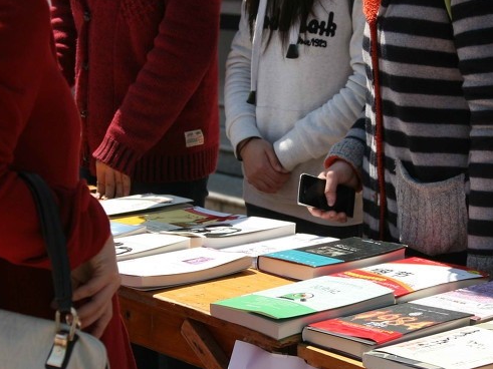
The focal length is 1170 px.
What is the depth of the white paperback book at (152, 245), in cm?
263.9
